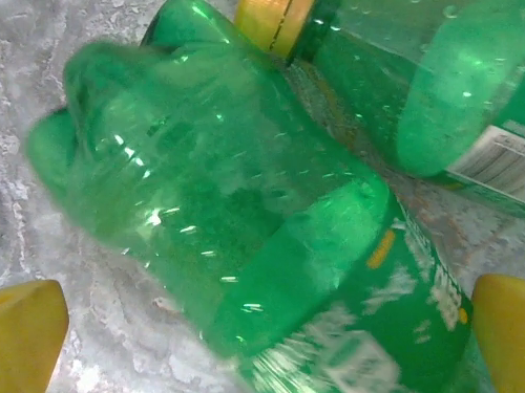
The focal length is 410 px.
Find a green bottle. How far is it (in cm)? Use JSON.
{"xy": [183, 152], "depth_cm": 8.0}
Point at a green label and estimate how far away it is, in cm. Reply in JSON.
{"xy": [391, 333], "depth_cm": 7.9}
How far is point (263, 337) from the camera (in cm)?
8.1
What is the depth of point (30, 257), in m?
0.130
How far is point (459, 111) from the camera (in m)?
0.090
